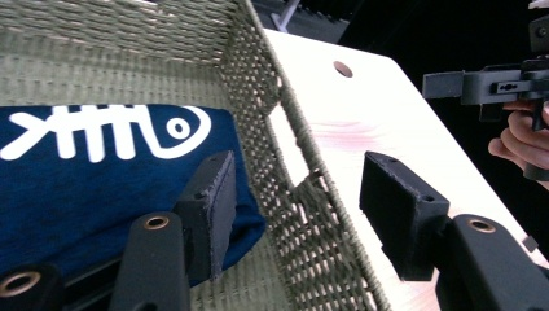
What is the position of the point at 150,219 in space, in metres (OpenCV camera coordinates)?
(-0.030, 0.015, 0.068)

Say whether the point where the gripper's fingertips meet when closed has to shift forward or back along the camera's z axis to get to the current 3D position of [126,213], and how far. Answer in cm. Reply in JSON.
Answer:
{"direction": "forward", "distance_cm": 7.6}

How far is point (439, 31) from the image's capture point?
1.435 metres

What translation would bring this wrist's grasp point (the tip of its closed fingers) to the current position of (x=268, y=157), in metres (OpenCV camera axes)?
(-0.016, -0.006, 0.168)

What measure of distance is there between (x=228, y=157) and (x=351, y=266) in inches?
5.40

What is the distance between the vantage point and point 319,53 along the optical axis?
0.576m

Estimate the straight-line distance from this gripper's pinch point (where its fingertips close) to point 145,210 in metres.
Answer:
0.135

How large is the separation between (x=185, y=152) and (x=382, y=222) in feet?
0.649

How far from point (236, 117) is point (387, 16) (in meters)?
1.553

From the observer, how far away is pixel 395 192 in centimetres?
8.1

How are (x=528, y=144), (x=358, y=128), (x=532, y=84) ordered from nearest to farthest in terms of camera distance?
(x=532, y=84), (x=528, y=144), (x=358, y=128)

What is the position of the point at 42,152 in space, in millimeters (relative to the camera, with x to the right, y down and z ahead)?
(-161, -2, 193)

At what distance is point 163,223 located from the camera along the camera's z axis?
0.067 m

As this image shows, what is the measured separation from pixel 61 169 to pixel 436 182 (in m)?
0.545

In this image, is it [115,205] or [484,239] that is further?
[115,205]

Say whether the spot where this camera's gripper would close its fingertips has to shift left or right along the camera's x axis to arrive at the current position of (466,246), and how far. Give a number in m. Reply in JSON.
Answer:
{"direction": "right", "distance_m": 0.031}

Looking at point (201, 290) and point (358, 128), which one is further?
point (358, 128)

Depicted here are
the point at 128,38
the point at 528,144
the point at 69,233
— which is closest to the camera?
the point at 69,233

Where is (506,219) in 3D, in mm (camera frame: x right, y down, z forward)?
(456, 125, 547)

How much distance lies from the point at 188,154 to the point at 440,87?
0.251 metres

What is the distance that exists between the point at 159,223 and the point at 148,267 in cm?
1.6

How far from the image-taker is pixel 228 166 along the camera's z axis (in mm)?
94

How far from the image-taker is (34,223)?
171 mm

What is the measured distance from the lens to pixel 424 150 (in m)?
0.549

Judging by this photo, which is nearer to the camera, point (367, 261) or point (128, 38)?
point (367, 261)

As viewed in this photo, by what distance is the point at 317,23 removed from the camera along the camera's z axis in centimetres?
236.7

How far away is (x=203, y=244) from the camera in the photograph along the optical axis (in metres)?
0.074
